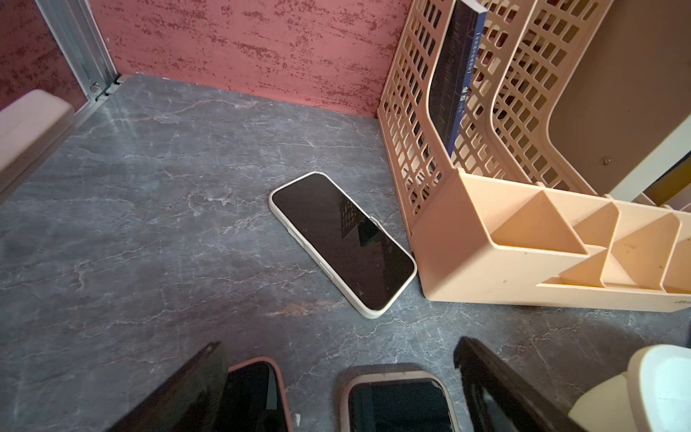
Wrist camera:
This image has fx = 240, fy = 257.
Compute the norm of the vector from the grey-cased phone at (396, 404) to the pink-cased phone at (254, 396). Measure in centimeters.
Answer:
9.2 cm
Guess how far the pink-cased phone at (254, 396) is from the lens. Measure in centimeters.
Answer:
14.6 cm
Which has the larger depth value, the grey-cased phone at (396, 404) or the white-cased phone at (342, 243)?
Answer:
the white-cased phone
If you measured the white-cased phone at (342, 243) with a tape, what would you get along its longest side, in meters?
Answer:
0.154 m
